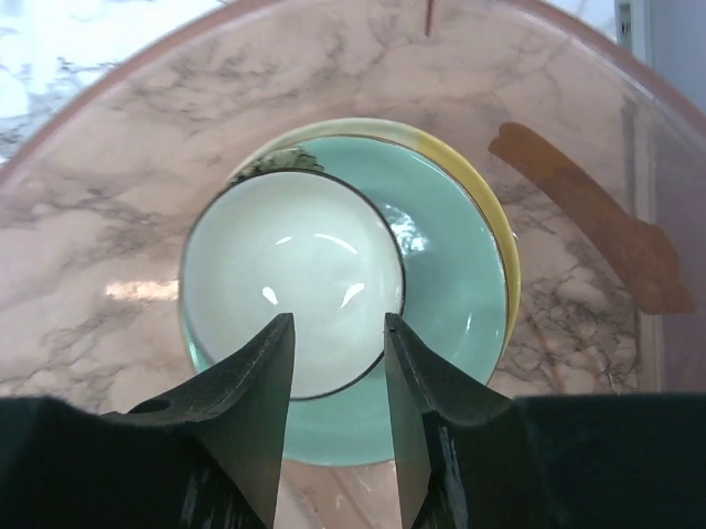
**Question:** How much distance separates the camera from the spot at pixel (x=313, y=470)? Measure in m. Return JSON.
**Answer:** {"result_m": 0.335}

**Question:** Which one is closer to the lens, the spot at pixel (x=370, y=459) or the spot at pixel (x=8, y=301), in this image? Return JSON.
**Answer:** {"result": "spot at pixel (x=370, y=459)"}

**Question:** The spot at pixel (x=87, y=297) is how far from the camera? Measure in m. Return JSON.
**Answer:** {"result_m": 0.363}

**Question:** How far back from the lens is the spot at pixel (x=430, y=326)? Measure in m. Return JSON.
**Answer:** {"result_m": 0.261}

**Question:** Tell me how far into the scene the spot at pixel (x=346, y=424) sits, measured from the camera. Measure in m. Return JSON.
**Answer:** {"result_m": 0.261}

**Question:** Report the depth value at the spot at pixel (x=464, y=238). Measure in m. Return JSON.
**Answer:** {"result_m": 0.253}

